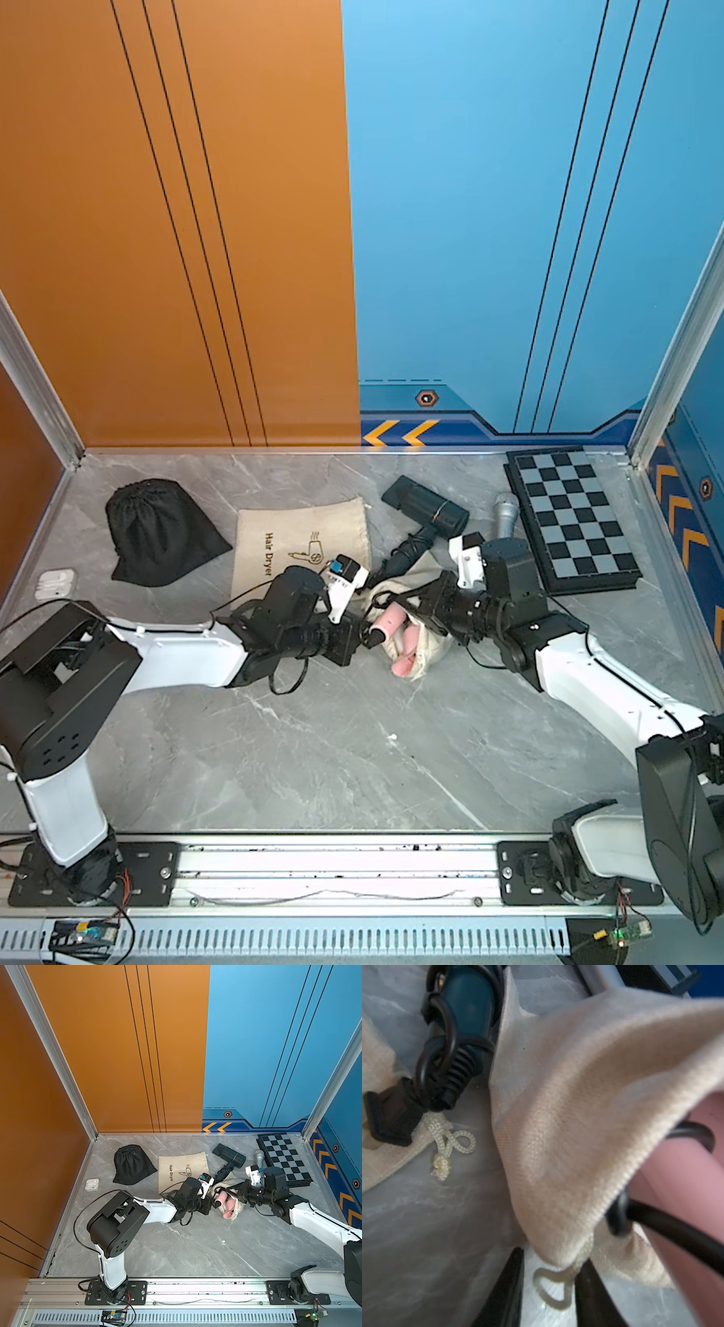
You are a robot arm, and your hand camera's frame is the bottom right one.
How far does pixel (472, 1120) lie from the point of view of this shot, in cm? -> 13.8
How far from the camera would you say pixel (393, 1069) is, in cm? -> 11.8
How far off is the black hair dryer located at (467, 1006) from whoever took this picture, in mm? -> 116
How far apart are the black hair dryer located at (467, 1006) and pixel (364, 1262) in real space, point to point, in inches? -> 5.2
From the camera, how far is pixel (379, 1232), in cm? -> 10.3
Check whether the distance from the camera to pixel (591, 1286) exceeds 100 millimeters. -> No
